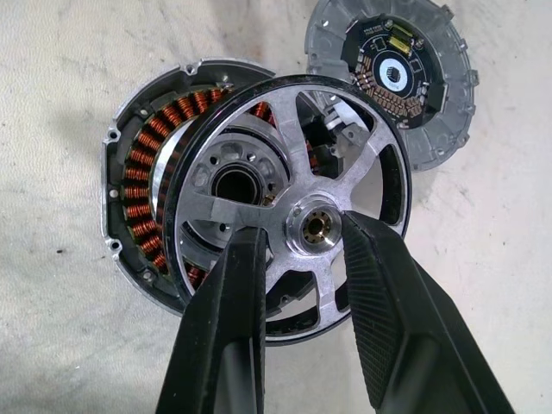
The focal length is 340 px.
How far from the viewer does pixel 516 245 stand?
23.6cm

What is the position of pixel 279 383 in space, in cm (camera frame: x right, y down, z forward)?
(0.3, 7.7, 14.8)

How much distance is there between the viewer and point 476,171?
0.221m

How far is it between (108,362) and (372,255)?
0.106m

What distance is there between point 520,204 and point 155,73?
0.254 meters

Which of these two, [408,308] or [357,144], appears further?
[357,144]

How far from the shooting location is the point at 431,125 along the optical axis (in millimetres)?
158

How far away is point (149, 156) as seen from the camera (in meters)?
0.121

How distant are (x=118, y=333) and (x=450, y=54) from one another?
0.191 metres

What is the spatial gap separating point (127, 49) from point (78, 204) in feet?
0.209

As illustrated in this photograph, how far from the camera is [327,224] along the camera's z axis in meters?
0.103

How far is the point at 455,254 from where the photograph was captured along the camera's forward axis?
210mm

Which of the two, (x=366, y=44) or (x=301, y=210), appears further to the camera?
(x=366, y=44)

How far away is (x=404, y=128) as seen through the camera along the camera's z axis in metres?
0.156

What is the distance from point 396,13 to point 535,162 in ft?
0.590

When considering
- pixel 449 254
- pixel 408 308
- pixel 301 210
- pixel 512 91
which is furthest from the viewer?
pixel 512 91

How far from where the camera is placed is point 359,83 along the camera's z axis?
0.482ft

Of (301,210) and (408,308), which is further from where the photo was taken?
(301,210)

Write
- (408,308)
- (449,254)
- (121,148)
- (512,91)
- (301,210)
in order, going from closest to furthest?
(408,308)
(301,210)
(121,148)
(449,254)
(512,91)

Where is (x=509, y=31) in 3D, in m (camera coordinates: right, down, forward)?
(0.173, -0.129, 0.246)

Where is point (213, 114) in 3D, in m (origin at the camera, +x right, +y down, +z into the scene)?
(-0.016, -0.025, 0.090)

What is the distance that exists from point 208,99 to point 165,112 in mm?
16

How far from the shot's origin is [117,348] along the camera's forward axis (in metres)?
0.125
